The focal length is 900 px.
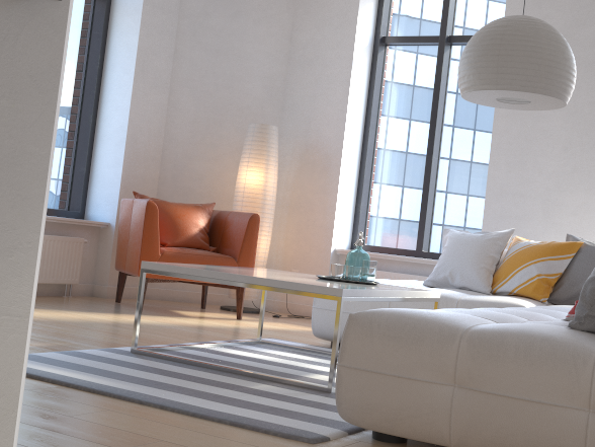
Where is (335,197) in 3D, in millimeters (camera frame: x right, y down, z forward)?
(322, -223, 7568)

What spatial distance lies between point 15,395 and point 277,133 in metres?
6.30

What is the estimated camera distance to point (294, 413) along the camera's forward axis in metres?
3.22

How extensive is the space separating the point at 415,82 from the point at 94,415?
5.47 meters

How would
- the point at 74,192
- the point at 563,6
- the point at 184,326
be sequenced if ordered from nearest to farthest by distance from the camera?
the point at 184,326 < the point at 563,6 < the point at 74,192

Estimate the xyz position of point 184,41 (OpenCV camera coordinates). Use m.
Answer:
(-0.96, -1.56, 7.70)

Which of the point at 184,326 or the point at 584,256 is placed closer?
the point at 584,256

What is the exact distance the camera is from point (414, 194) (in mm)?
7700

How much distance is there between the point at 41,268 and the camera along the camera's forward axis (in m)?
6.71

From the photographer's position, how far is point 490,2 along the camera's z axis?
7472 mm

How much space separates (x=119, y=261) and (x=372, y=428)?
4.19 meters

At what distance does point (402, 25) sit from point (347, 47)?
615 millimetres

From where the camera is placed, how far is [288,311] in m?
7.58

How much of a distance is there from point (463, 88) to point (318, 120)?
10.8 ft

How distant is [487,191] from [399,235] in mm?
1103

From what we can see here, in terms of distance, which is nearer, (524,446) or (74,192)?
(524,446)

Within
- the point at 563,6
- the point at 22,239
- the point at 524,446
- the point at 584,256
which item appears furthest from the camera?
the point at 563,6

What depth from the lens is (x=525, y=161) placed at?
6.74 m

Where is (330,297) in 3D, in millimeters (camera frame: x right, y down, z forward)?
(139, 309, 3762)

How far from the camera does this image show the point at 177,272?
418 cm

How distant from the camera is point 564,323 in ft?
10.5

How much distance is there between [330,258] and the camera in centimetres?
755

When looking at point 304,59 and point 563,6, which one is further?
point 304,59
